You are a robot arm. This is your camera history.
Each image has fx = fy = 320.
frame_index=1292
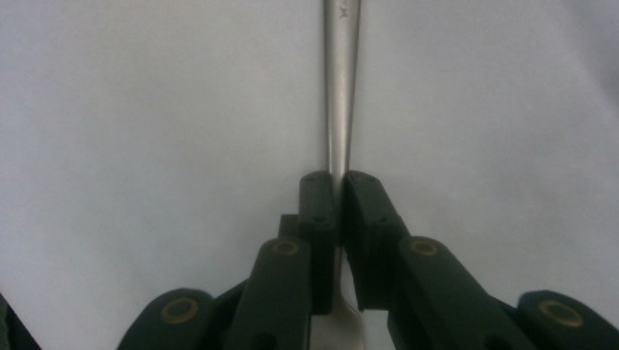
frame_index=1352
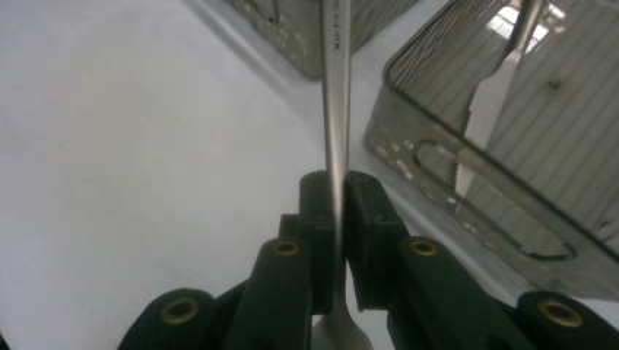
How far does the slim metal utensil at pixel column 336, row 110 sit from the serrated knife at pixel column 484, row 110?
17.6 cm
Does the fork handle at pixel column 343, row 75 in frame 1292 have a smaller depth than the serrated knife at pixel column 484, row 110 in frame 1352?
Yes
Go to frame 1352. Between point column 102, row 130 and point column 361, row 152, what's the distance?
17.8 cm
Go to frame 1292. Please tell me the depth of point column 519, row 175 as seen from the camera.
10.9 cm
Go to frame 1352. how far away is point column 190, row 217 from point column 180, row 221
0.7 cm
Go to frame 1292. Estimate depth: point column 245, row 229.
11.3 cm
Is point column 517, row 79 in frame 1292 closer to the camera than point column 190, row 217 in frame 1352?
Yes
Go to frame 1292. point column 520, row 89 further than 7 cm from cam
Yes
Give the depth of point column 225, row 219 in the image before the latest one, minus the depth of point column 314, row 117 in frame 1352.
-10.9 cm
